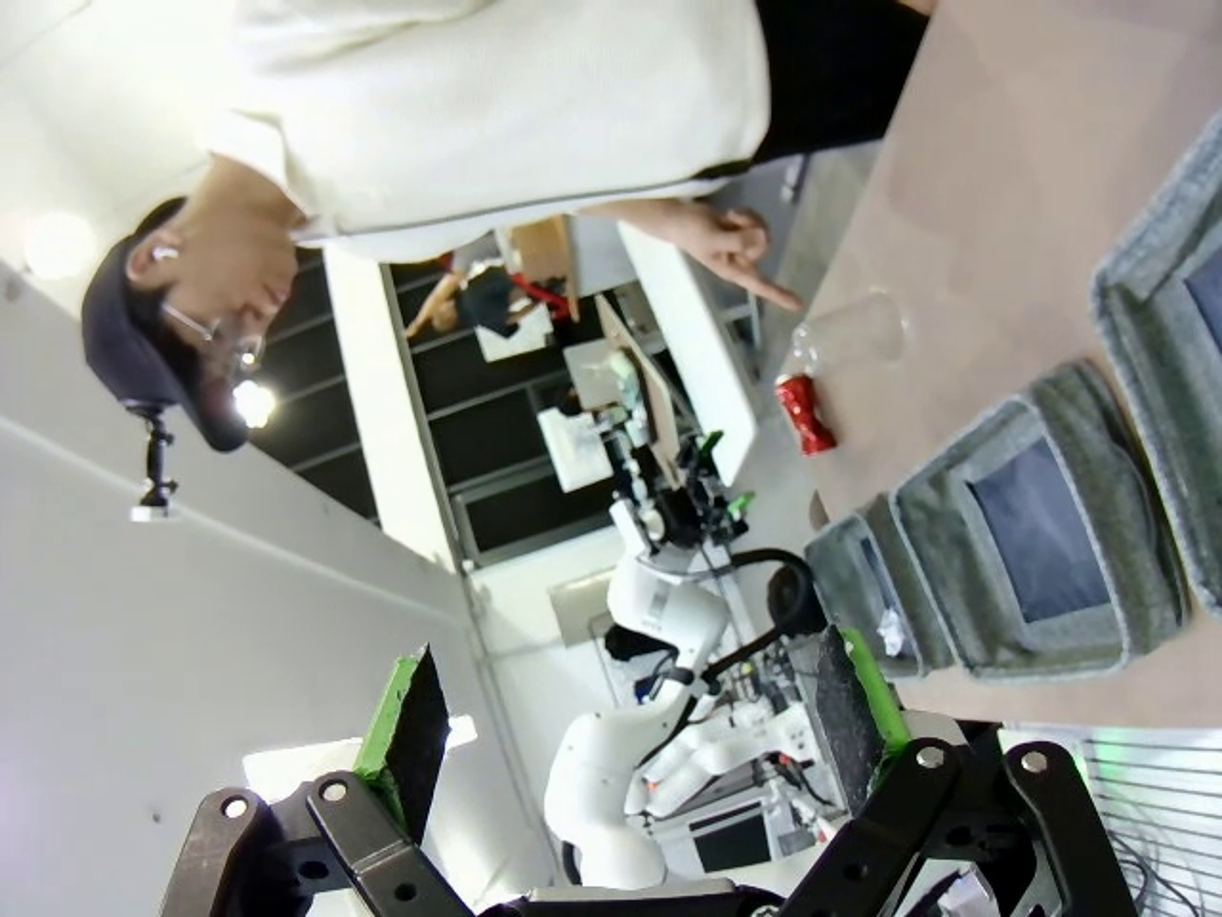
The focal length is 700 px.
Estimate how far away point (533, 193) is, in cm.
64.3
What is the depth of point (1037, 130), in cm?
39.4
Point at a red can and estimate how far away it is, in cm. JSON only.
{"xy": [795, 390], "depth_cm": 99.3}
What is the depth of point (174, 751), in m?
1.72
